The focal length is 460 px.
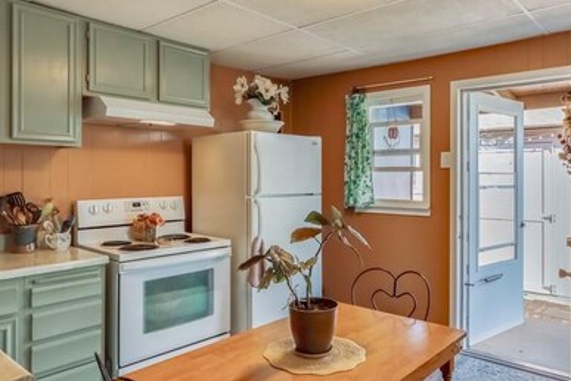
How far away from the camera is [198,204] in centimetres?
366

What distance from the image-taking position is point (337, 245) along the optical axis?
4124mm

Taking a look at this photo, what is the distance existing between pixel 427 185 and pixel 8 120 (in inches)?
110

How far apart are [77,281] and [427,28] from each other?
2.52 metres

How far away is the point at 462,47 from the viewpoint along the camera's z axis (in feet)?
10.5

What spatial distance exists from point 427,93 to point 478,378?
2.10m

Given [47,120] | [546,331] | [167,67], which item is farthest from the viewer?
[546,331]

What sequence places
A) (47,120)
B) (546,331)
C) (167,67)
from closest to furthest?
1. (47,120)
2. (167,67)
3. (546,331)

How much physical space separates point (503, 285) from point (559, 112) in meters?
2.24

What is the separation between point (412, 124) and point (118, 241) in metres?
2.39

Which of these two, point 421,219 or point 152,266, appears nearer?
point 152,266

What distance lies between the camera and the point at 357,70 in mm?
3938

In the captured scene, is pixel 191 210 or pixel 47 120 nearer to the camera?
pixel 47 120

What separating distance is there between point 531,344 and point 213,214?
8.92ft

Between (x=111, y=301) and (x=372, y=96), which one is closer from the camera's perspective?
(x=111, y=301)

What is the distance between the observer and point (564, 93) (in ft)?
14.9

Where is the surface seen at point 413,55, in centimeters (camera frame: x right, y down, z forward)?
(101, -106, 345)

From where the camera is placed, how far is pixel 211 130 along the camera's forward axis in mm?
3891

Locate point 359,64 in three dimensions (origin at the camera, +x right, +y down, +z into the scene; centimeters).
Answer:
(63, -107, 377)

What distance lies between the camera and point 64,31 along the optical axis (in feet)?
8.97

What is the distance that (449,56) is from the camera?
11.0ft

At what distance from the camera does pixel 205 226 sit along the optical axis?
3.58 metres

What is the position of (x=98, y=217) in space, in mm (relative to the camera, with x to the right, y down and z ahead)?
(-1232, 174, 3190)
